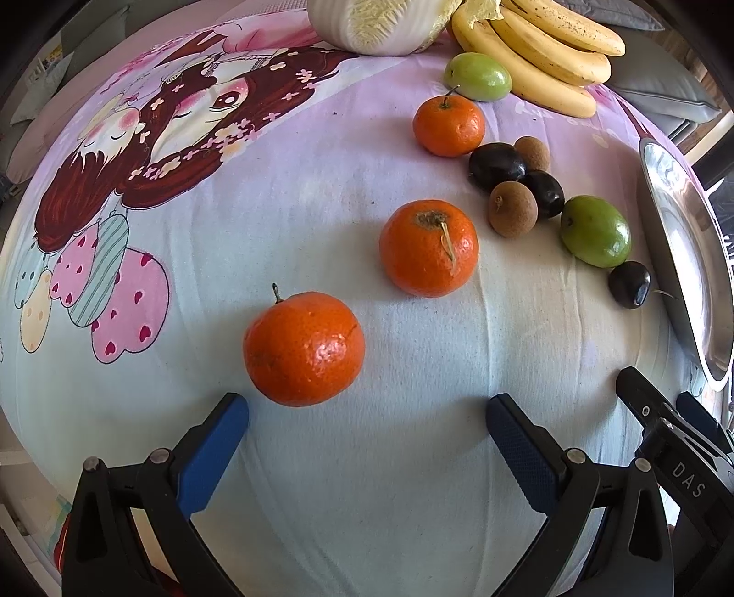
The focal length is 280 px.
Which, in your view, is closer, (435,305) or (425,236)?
(425,236)

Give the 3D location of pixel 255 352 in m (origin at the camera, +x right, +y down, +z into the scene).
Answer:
(-0.031, 0.010, 0.075)

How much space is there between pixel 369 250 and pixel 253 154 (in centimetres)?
8.7

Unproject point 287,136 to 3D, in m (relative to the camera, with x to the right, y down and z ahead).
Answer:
(-0.043, -0.099, 0.129)

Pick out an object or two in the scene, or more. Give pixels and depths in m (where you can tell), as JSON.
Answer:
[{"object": "steel plate", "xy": [679, 257]}, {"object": "cherry", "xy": [630, 285]}, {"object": "cartoon-print cloth", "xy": [367, 482], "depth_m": 0.095}]

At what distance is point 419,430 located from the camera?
10.0cm

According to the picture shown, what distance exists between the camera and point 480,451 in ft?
0.321

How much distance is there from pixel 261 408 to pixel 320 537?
0.197ft

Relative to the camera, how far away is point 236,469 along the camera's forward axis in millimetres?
94

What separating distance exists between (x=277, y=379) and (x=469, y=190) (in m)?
0.122

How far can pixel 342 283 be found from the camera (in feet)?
0.367

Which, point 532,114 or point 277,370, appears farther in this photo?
point 532,114

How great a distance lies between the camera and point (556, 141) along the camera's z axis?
139 millimetres

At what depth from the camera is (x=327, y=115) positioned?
13.2 cm

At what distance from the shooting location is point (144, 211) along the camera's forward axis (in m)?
0.119

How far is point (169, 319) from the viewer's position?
10.7 centimetres

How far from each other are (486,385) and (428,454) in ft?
0.118

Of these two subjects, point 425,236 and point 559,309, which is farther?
point 559,309
